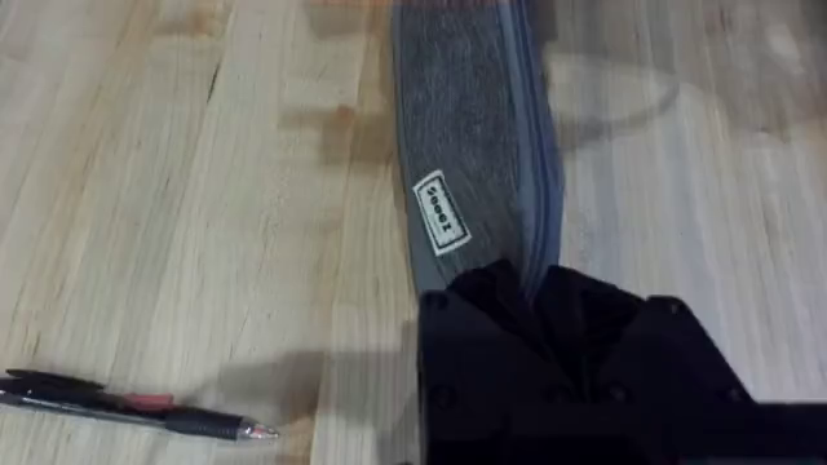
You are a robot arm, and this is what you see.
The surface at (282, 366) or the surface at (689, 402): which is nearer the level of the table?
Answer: It's the surface at (282, 366).
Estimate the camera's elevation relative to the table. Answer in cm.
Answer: The camera is at 25.1cm.
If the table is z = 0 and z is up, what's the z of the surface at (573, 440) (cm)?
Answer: It's 17.7cm up.
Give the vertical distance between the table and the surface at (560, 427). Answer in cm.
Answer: Its height is 17.7cm.
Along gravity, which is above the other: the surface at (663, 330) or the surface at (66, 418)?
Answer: It's the surface at (663, 330).
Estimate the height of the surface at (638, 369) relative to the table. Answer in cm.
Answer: It's 16.5cm up.
